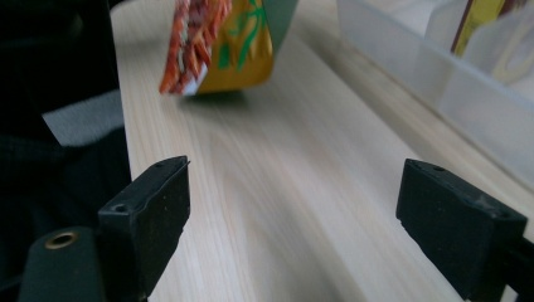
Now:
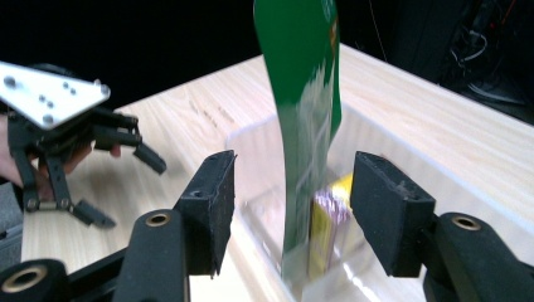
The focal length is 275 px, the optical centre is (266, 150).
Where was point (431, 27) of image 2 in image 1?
out of view
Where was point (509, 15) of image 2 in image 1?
out of view
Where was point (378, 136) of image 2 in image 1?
out of view
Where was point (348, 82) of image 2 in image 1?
out of view
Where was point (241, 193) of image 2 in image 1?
[345, 13]
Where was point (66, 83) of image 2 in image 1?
out of view
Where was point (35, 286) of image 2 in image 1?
on the gripper
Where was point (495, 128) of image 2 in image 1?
out of view
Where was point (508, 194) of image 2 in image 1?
out of view
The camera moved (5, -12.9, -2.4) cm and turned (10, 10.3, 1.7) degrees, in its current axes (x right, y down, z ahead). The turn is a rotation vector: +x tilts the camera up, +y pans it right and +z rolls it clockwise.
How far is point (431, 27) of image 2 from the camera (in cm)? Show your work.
Same point in image 1: out of view, so can't triangulate
Depth by eye ≈ 117.4 cm
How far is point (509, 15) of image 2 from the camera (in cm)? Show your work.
Same point in image 1: out of view, so can't triangulate
Depth by eye ≈ 136.0 cm
